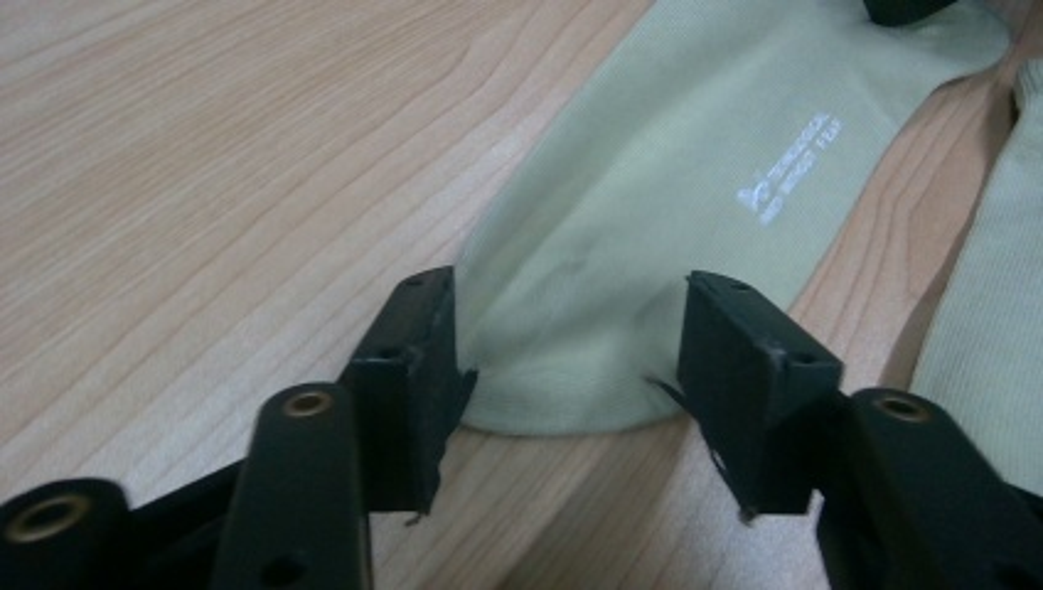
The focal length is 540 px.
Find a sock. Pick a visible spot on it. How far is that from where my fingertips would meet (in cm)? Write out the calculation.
Where the fingertips would meet: at (567, 330), depth ~ 11.4 cm
Sock: at (697, 168), depth ~ 13.0 cm
Forward = object depth - fingertip depth = 13.0 - 11.4 = 1.6 cm
Right of the fingertips ~ 3.3 cm
Down from the fingertips ~ -3.9 cm
Distance = sqrt(forward**2 + right**2 + down**2) = sqrt(1.6**2 + 3.3**2 + (-3.9)**2) = 5.4 cm
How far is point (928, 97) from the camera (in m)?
0.150
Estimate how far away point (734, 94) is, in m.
0.141
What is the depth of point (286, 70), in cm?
14.7
